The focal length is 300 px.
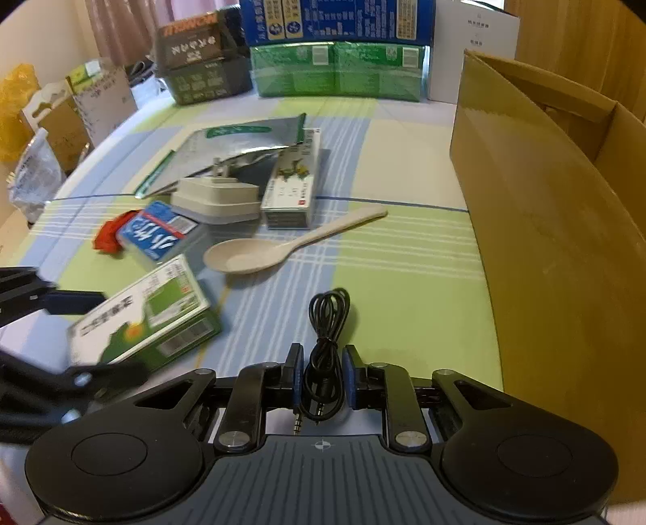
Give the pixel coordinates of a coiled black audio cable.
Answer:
(328, 315)

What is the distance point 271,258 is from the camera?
0.755ft

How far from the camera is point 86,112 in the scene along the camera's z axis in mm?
742

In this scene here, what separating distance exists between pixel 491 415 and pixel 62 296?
242mm

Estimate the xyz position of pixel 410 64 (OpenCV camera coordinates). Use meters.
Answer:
(0.128, -0.310, 0.341)

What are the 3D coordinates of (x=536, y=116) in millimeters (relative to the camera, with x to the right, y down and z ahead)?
(111, -84, 110)

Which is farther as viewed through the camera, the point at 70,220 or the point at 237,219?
the point at 70,220

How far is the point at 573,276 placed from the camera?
0.308 feet

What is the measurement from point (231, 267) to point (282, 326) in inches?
2.31

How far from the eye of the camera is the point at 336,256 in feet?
0.753

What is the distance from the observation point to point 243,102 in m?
0.435

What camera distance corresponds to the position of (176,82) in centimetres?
41.4

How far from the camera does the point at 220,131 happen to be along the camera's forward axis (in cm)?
24.7

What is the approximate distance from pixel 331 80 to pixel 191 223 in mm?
329

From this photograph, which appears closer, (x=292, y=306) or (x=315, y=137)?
(x=292, y=306)

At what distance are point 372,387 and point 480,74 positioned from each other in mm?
240

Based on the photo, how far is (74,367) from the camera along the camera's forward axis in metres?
0.109

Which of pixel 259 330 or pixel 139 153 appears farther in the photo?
pixel 139 153
